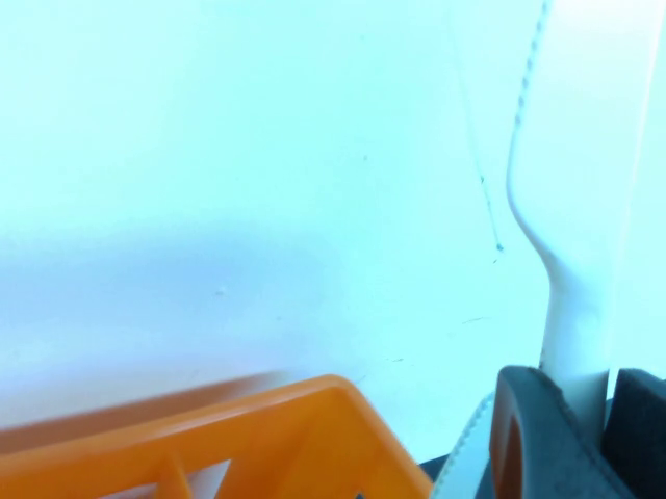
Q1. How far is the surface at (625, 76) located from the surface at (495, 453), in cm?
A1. 7.3

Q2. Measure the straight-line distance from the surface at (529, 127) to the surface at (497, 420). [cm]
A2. 5.5

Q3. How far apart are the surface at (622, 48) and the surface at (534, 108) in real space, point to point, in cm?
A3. 1.9

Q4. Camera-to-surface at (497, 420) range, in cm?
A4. 11.2

